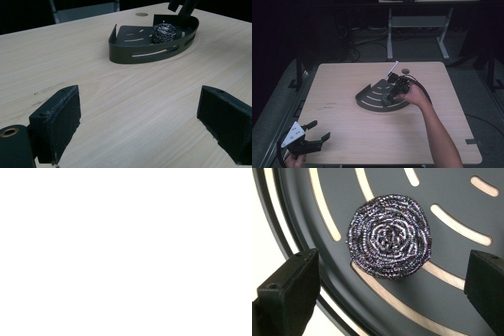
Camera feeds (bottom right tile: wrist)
(1) Teleop here, how wide is the scourer seen at (389, 243) so I can set the jaws? Answer in centimeters.
Solution: 5.5 centimetres
(2) Quick one: depth of the scourer seen at (389, 243)? Answer in centimeters.
Solution: 13.4 centimetres
